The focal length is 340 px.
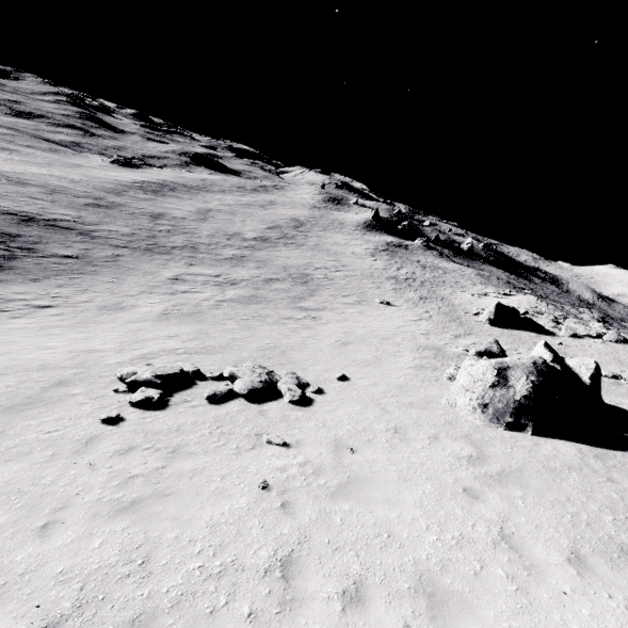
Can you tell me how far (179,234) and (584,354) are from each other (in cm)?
4488

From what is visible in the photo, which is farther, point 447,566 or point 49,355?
point 49,355

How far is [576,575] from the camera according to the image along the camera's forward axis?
19.4ft

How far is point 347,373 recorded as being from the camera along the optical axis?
50.5 feet

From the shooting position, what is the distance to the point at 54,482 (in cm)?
714

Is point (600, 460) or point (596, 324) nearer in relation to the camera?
point (600, 460)

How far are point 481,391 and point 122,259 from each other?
1207 inches

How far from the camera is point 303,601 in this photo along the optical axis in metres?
5.09

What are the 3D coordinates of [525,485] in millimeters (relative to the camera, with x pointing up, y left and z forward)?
(-4114, -5073, 8318)

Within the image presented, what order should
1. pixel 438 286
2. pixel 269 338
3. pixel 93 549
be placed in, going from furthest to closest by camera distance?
pixel 438 286 > pixel 269 338 > pixel 93 549

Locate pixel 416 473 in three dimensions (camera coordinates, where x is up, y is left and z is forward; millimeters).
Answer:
(-3884, -2494, 8418)

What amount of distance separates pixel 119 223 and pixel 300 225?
120 feet

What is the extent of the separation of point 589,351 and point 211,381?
94.8 ft

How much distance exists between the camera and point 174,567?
546 centimetres

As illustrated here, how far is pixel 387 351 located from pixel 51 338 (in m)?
16.7

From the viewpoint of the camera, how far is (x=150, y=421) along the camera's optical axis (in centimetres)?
981

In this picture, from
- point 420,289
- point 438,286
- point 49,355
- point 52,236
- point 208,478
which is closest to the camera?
point 208,478

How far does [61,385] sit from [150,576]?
873 cm

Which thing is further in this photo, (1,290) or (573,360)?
(1,290)

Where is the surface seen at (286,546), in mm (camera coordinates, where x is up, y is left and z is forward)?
(-4022, 479, 6026)

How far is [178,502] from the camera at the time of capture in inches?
269

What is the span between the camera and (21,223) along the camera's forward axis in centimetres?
3032

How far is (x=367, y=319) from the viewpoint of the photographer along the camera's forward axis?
28.4 meters
